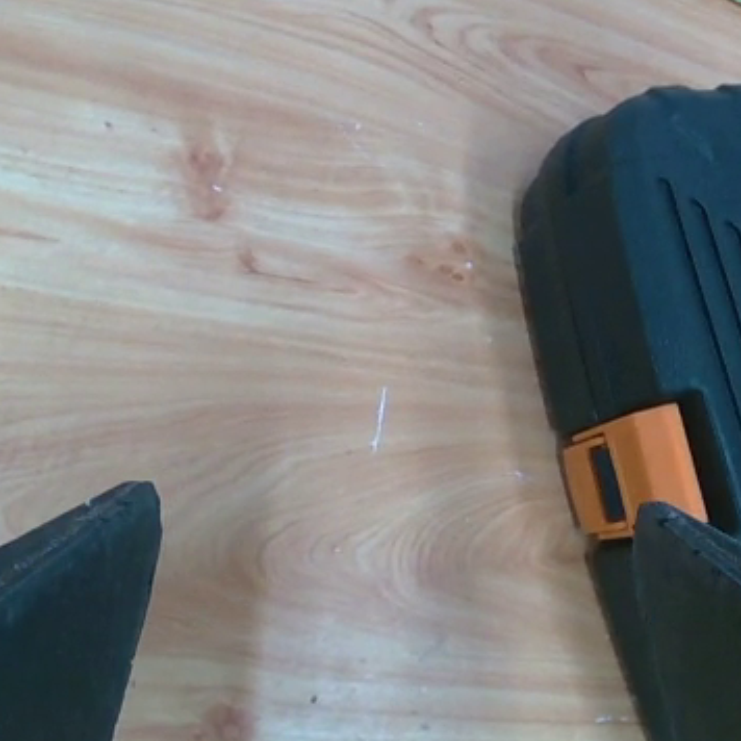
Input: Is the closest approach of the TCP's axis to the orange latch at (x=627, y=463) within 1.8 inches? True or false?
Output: false
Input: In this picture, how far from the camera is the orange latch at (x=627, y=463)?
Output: The depth of the orange latch at (x=627, y=463) is 9.9 inches.
